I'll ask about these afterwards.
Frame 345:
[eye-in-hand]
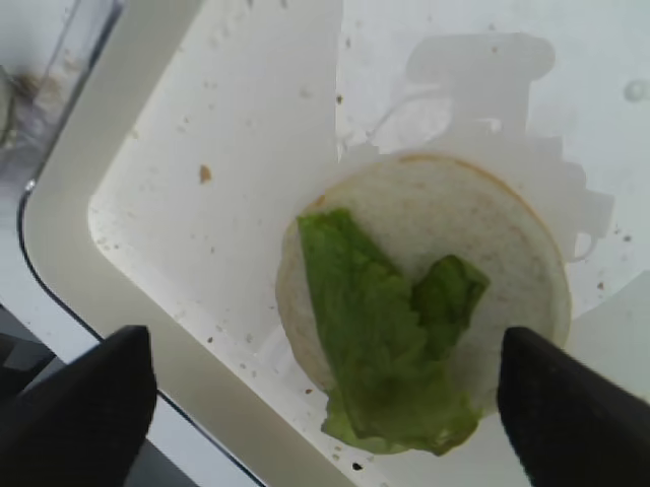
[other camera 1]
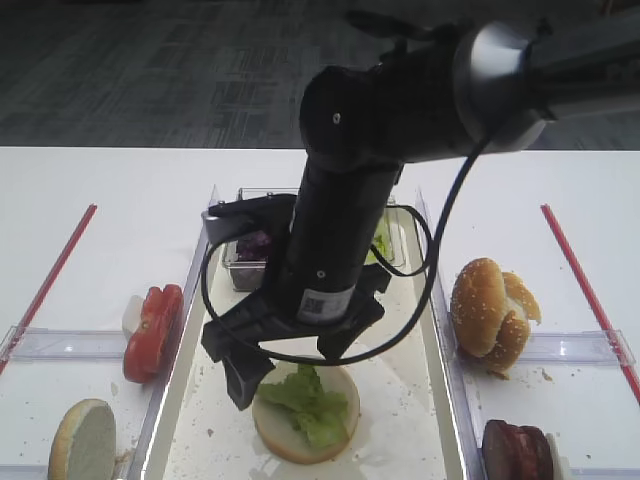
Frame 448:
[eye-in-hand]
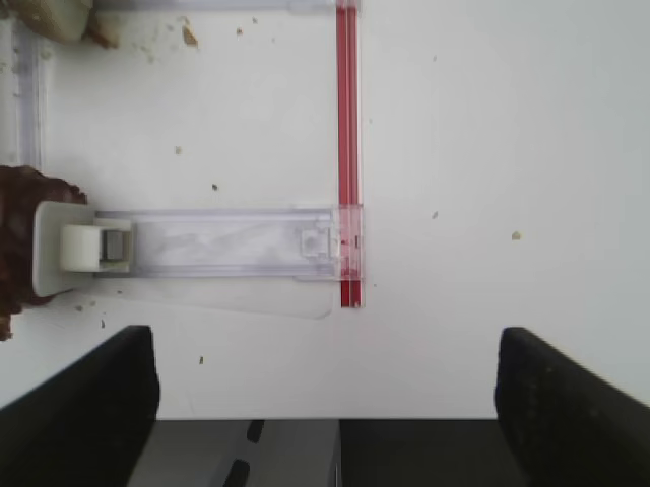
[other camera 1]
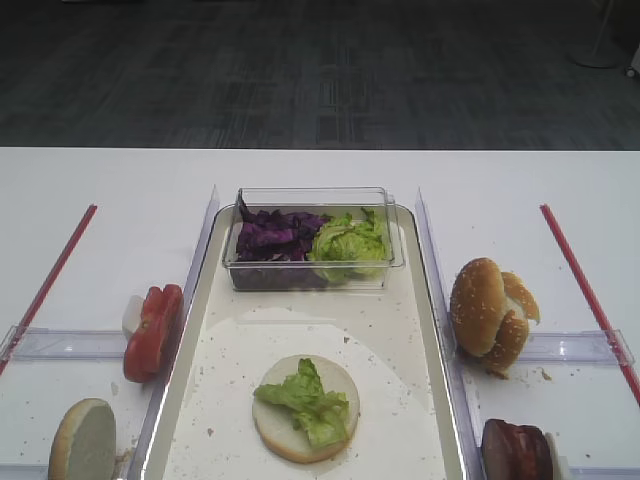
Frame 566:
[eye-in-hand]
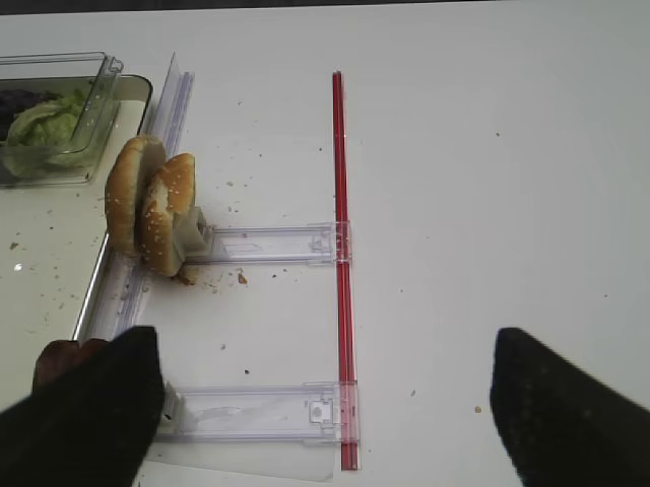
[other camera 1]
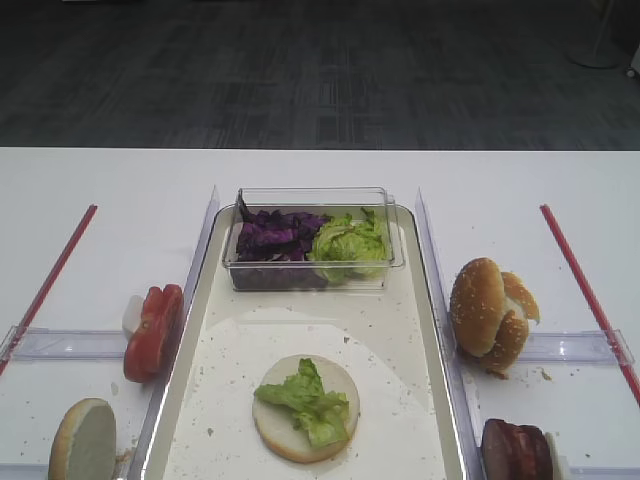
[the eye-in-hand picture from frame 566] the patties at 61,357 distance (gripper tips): 222 mm
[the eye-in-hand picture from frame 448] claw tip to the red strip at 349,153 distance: 154 mm
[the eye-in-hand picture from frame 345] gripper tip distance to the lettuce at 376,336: 24 mm
